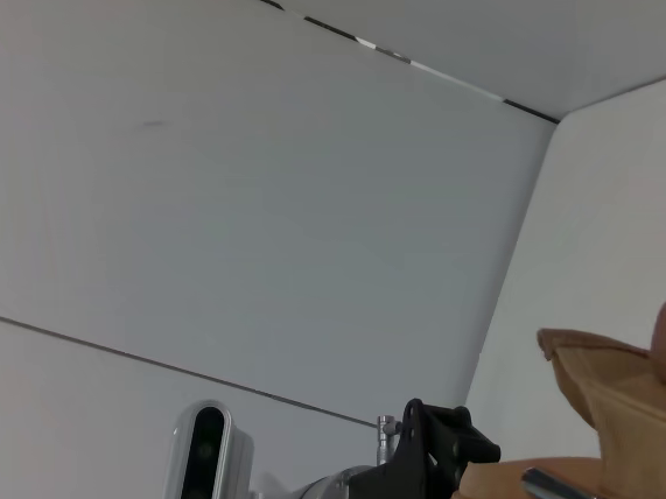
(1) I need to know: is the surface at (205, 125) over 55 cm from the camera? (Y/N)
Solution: Y.
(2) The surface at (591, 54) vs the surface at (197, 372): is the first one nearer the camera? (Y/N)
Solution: Y.
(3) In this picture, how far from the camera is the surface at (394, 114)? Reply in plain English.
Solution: The camera is 80.8 cm from the surface at (394, 114).
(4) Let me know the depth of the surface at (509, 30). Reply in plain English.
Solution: I'd estimate 65.6 cm.
